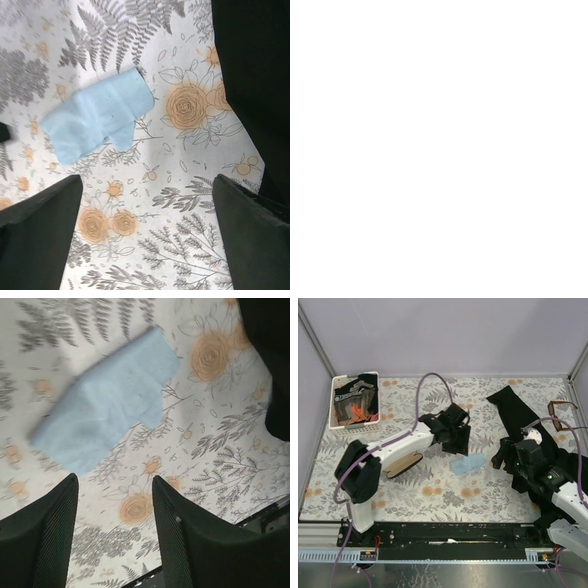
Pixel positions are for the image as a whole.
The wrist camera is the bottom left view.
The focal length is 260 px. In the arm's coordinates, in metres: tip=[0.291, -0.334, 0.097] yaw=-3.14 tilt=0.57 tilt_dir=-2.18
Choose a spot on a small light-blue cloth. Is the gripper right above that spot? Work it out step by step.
Small light-blue cloth: pixel (107, 409)
Going straight down, the gripper lands at: (81, 427)
Error right in the image ≈ 0.024 m
Error up in the image ≈ 0.013 m
Image right, in the arm's axes = (cos(yaw), sin(yaw)) = (cos(-3.14), sin(-3.14)) = (-1.000, -0.002)
Image up, in the arm's axes = (-sin(yaw), cos(yaw)) = (0.002, -1.000)
Move = error right · image right + error up · image up = 0.024 · (-1.000, -0.002) + 0.013 · (0.002, -1.000) = (-0.024, -0.013) m
Goal = tip + move = (0.291, -0.334) + (-0.024, -0.013) = (0.267, -0.347) m
Length of the move = √((-0.024)² + (-0.013)²) = 0.027 m
Lined up (within 0.02 m)? 0.027 ≥ 0.02, so no
